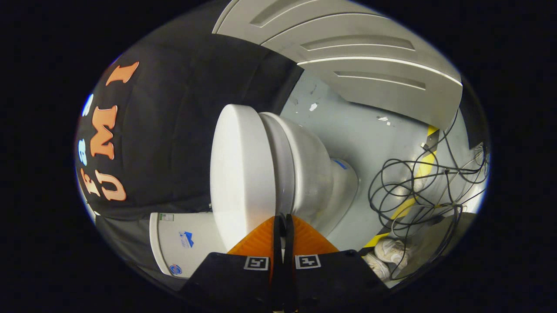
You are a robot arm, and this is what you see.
Input: Distance from camera: which is greater, the spot at (397,166) or the spot at (172,179)?
Output: The spot at (172,179)
Input: nearer the camera? the spot at (382,78) or the spot at (384,99)
Output: The spot at (382,78)
Input: Does the camera see the spot at (266,255) from a shorter distance than the spot at (180,186)? Return a boolean.
Output: True
Input: Along the viewing direction, how far away is the spot at (240,247)?
Output: 3.3 inches
